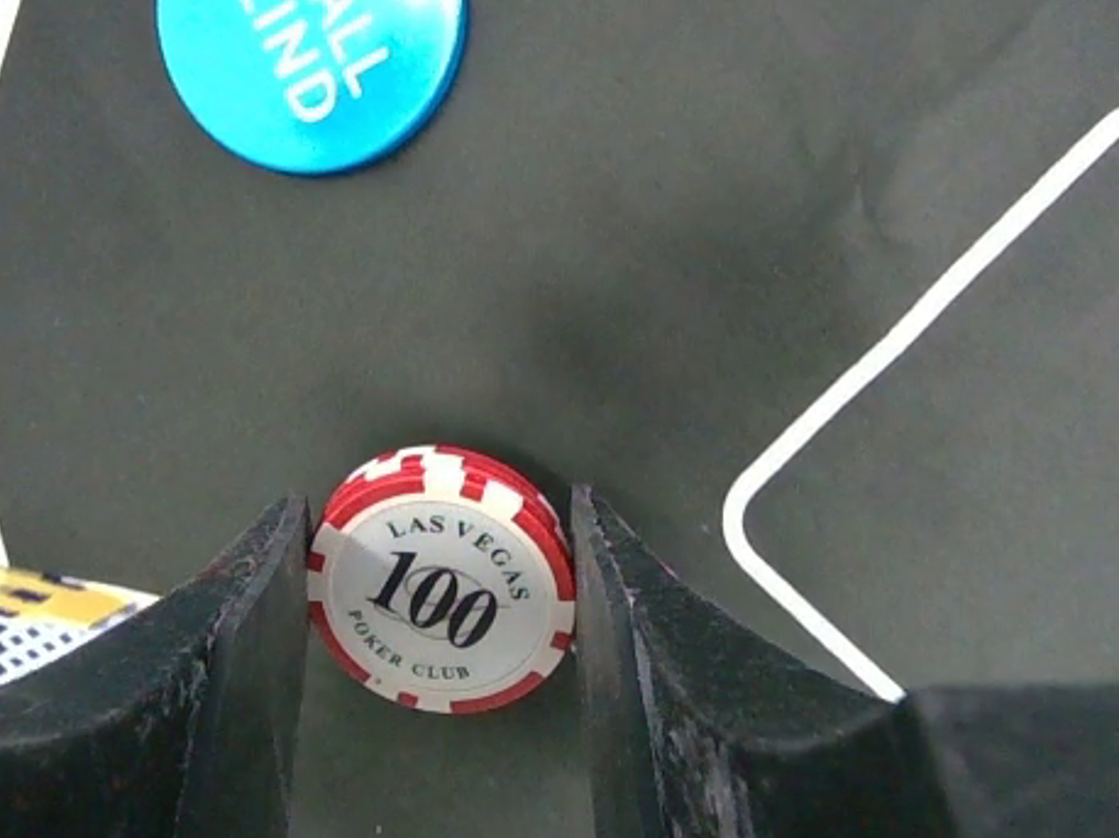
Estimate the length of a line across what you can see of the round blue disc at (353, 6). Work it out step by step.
True size ~ 5.1 cm
Endpoints: (157, 6), (465, 6)
Size in pixels = 465 - 157 = 308 px
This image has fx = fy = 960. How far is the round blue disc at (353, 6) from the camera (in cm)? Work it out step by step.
Distance from the camera = focal length * true size / size in pixels = 960 * 5.1 / 308 = 15.9 cm
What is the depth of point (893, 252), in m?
0.144
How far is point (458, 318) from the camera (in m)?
0.158
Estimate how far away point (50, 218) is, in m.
0.169
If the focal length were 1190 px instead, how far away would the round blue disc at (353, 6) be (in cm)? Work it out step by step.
Distance from the camera = focal length * true size / size in pixels = 1190 * 5.1 / 308 = 19.7 cm
